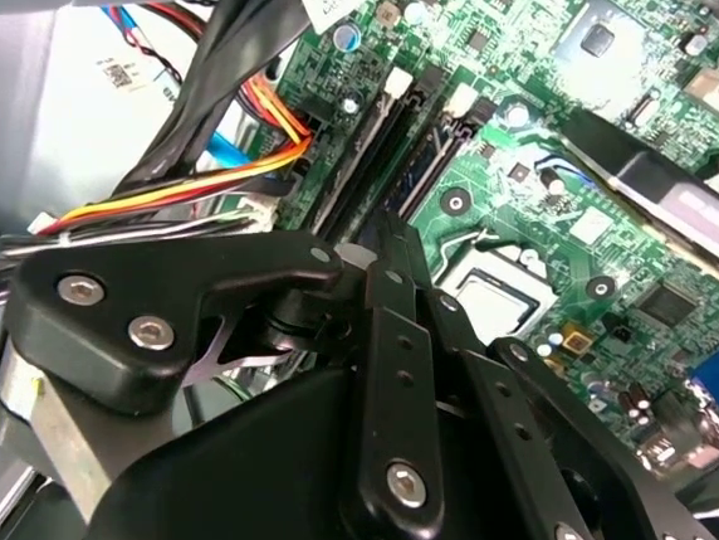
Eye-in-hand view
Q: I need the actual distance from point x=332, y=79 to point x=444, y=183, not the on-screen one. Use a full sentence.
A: The distance from point x=332, y=79 to point x=444, y=183 is 5.7 cm.
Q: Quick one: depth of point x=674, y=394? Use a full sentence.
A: The image puts point x=674, y=394 at a depth of 23.6 cm.
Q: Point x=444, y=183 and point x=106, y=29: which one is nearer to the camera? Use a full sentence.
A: The nearer to the camera, of point x=444, y=183 and point x=106, y=29, is point x=106, y=29.
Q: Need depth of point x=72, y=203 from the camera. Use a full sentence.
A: The camera is separated from point x=72, y=203 by 22.6 cm.
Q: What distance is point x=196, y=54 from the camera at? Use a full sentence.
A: The z-distance from the camera to point x=196, y=54 is 12.0 cm.
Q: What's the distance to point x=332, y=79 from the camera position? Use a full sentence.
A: From where the picture was taken, point x=332, y=79 is about 17.6 cm away.
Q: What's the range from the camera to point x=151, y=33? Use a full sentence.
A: Seen from the camera, point x=151, y=33 lies at a depth of 13.5 cm.
